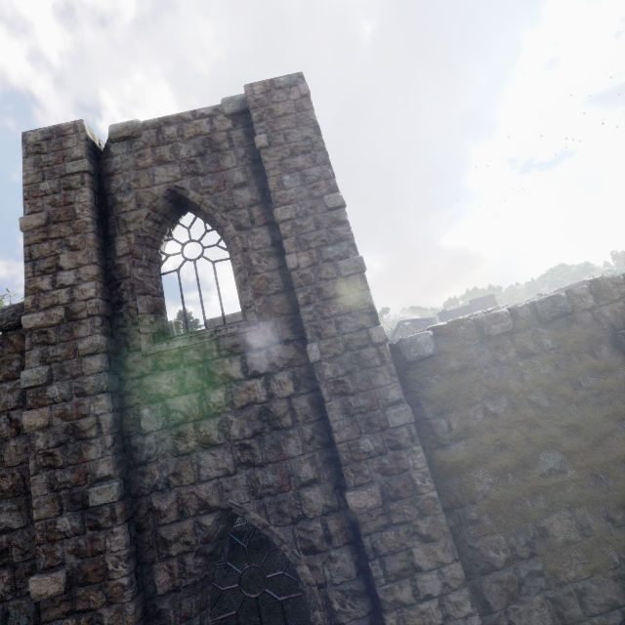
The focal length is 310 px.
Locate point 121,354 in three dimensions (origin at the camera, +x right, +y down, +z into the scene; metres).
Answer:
(-3.41, 0.76, 5.58)

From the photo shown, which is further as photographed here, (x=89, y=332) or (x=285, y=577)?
(x=285, y=577)

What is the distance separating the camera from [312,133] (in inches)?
247

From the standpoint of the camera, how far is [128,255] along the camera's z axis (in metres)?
6.05

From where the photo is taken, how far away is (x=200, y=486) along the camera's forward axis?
5.05 m

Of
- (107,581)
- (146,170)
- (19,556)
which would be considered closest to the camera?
(107,581)

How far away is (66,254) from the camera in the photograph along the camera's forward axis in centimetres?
572

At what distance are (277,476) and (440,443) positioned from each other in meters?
2.76

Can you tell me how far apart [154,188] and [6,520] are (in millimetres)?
6246

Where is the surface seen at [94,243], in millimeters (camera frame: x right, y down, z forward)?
(-4049, -1277, 5797)

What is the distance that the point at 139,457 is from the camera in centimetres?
516

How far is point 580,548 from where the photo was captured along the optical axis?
486 cm

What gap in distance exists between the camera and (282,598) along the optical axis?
5004 millimetres

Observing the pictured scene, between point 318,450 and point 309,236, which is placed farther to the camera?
point 309,236

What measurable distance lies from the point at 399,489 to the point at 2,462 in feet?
21.3

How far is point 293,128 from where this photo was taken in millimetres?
6316

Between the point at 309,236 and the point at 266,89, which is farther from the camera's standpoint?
the point at 266,89

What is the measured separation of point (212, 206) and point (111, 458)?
15.6 feet

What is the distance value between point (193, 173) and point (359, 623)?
8.34 meters

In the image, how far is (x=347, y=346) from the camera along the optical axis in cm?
529

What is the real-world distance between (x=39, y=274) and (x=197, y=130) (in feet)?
13.8

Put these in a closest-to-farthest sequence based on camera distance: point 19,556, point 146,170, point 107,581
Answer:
point 107,581 → point 19,556 → point 146,170

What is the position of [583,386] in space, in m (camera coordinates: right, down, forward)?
(4.70, 1.28, 5.42)
